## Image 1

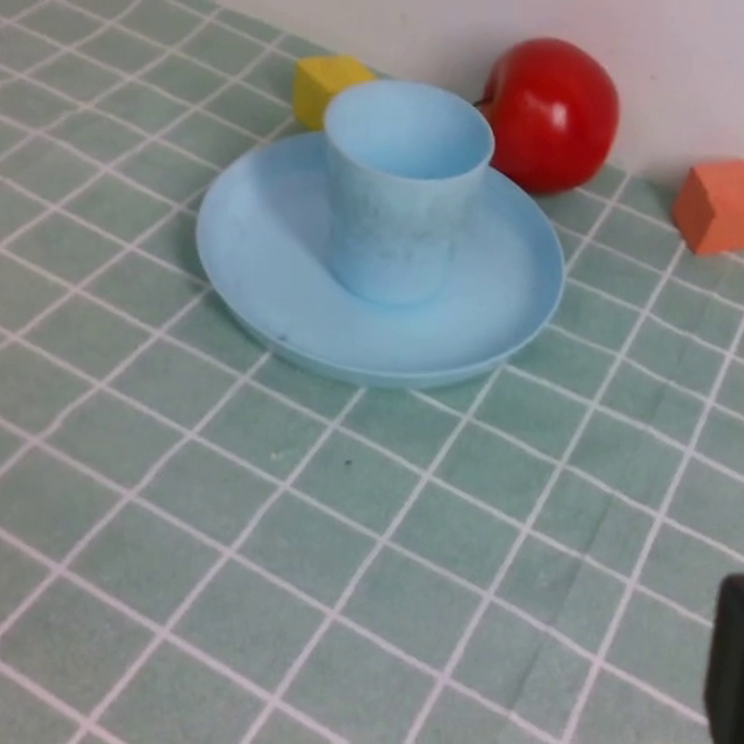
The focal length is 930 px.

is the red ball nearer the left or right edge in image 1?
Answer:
Right
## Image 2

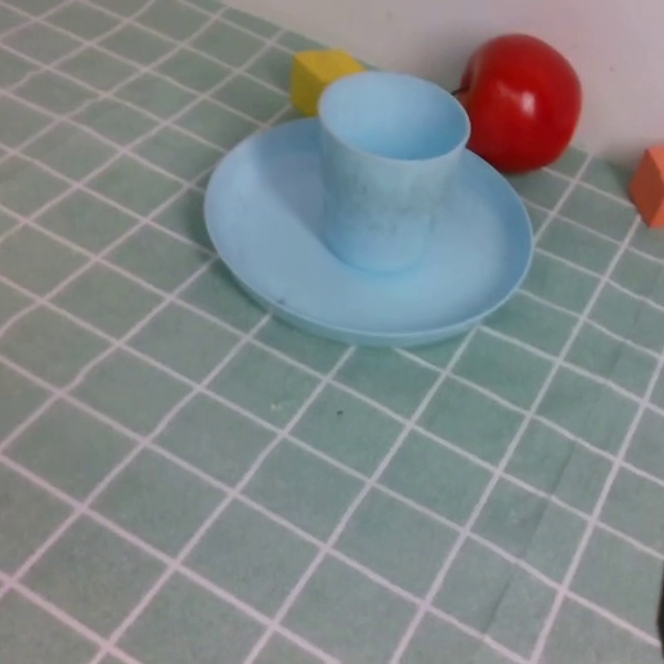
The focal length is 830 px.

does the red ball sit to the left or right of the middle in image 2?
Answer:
Right
